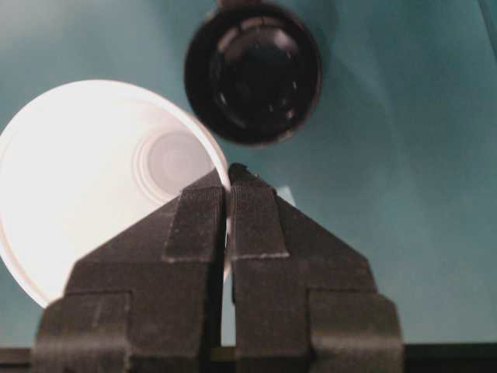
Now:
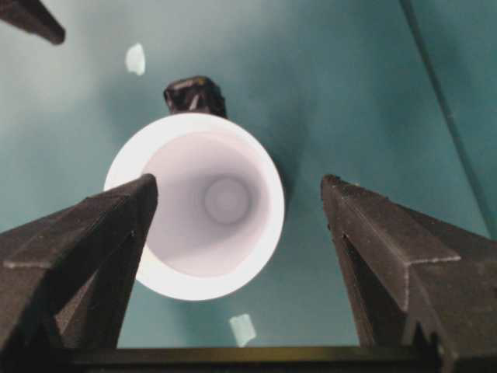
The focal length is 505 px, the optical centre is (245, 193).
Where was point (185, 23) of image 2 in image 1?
out of view
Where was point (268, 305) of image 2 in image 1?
[303, 182]
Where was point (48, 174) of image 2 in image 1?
[95, 64]
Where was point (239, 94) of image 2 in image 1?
out of view
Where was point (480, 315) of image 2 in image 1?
on the gripper
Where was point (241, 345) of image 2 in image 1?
hidden
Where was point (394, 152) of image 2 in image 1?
[426, 36]
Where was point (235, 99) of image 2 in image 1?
out of view
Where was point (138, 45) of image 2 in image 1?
out of view
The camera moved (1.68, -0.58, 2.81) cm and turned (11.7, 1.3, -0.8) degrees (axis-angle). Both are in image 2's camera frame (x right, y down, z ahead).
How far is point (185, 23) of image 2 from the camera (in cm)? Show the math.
Match in image 1: out of view, so can't triangulate
Depth by eye ~ 30.4 cm
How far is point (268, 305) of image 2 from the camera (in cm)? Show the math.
Match in image 1: (303, 182)
Lens distortion: small
Without the rotation = (303, 182) rotated by (-11.7, -1.3, 0.8) degrees = (292, 287)
Parallax in x = 292 - 268 = 24 px
Pixels from centre = 292 - 245 = 47 px
Depth = (focal length * move right - pixels from centre * move ahead) / parallax = (505 * 1.68 - 47 * 2.81) / 24 = (848.4 - 132.07) / 24 = 716.33 / 24 = 29.8 cm
